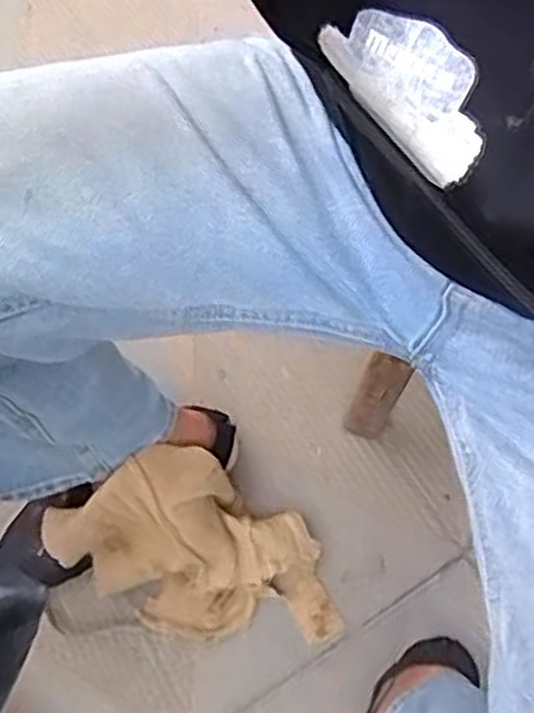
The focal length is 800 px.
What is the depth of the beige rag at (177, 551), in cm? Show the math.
Opposite edges: (97, 488), (328, 643)
Actual size ≈ 24.3 cm
Apparent size = √((328 − 97)² + (643 − 488)²) = 278 px
Depth = focal length × actual size / apparent size = 800 × 24.3 / 278 = 69.9 cm
